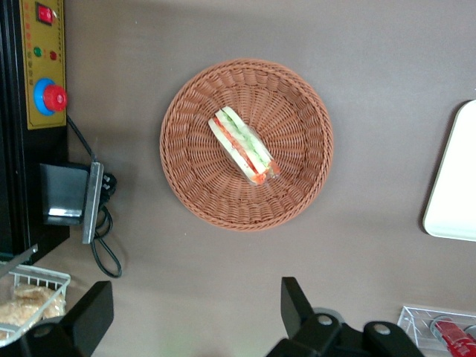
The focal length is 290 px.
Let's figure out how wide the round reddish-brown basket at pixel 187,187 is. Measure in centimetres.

29.3 centimetres

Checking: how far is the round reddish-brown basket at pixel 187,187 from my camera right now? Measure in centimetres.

52.8 centimetres

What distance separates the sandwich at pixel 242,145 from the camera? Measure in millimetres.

445 millimetres

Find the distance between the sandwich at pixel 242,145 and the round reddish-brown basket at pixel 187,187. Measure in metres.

0.145 metres

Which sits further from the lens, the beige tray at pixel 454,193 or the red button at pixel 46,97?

The beige tray

